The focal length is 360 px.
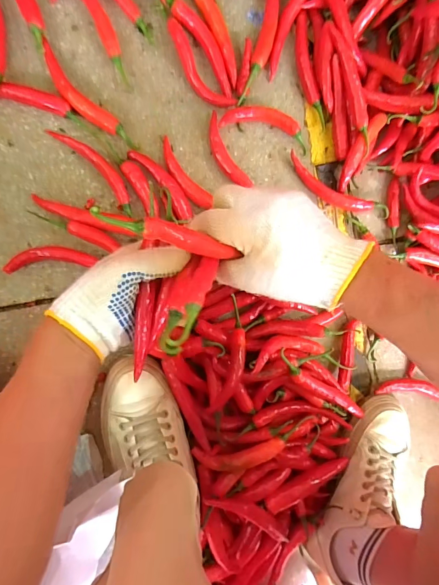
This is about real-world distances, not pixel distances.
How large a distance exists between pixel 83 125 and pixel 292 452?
51.7cm

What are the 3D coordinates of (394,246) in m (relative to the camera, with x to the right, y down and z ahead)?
(0.268, -0.070, 0.549)

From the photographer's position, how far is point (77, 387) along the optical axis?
0.298m

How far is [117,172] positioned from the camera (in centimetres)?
47.6

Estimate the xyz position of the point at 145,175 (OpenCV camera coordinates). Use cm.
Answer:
(-9.9, -15.6, 47.9)

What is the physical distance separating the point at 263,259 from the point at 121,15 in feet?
1.383

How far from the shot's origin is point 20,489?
234mm

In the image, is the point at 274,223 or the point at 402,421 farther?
the point at 402,421

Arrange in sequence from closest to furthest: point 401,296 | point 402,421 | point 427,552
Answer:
point 401,296
point 427,552
point 402,421

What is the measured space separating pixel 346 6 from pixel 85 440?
68.9 cm

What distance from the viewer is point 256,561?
0.501 meters

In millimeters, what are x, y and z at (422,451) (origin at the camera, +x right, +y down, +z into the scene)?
(334, 261, 589)

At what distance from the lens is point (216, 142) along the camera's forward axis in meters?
0.489

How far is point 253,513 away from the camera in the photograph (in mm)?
458

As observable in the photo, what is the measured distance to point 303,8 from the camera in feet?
1.633

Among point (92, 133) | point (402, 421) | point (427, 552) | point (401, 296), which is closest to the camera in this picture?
point (401, 296)

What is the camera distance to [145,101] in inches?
19.26

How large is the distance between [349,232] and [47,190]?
433 millimetres

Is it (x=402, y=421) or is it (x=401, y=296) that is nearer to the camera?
(x=401, y=296)

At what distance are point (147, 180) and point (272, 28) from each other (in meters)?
0.275

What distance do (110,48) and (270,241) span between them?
0.376 metres

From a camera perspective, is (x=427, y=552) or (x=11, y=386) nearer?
(x=11, y=386)

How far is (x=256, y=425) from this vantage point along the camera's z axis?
48.0 cm
